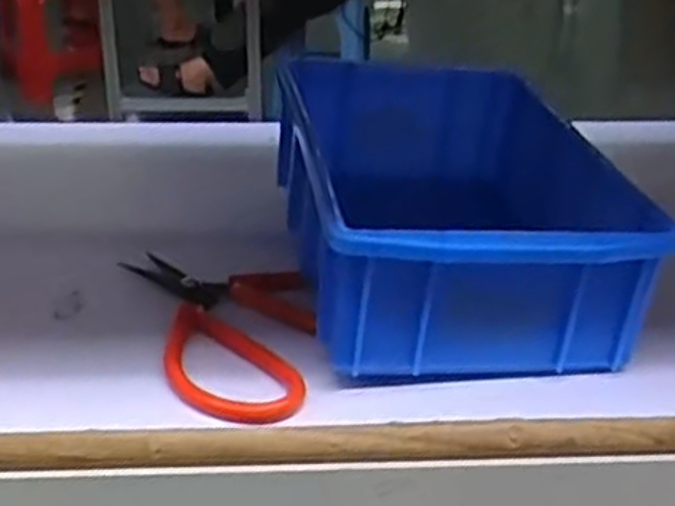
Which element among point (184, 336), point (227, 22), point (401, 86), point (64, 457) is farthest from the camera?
point (227, 22)

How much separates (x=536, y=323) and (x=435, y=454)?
0.205 feet

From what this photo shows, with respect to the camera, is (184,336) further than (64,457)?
Yes

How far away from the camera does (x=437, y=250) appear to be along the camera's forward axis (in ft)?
1.067

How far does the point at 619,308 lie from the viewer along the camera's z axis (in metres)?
0.360

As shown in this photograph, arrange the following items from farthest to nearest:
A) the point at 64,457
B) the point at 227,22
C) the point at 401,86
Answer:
the point at 227,22 > the point at 401,86 > the point at 64,457

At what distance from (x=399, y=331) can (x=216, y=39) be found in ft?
8.625

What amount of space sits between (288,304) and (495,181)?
0.550 ft

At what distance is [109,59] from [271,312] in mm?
2544

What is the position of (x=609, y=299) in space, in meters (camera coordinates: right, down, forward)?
(0.102, 0.018, 0.357)

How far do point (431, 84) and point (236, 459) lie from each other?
0.786ft

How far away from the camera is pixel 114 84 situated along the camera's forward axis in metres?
2.869

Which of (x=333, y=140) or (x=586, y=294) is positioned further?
(x=333, y=140)

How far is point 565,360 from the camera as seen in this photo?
1.209 ft

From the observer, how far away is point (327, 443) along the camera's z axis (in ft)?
1.132

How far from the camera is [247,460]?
0.346 metres

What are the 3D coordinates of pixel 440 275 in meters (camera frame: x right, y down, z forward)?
(0.036, 0.008, 0.338)

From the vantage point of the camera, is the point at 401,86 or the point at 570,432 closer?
the point at 570,432

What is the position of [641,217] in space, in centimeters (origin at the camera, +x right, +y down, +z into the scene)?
(11.7, -1.4, 36.8)

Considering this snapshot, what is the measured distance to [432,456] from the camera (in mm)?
350

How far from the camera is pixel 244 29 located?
281.7 cm

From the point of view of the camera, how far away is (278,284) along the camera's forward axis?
418 millimetres

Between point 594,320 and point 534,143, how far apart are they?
136 millimetres
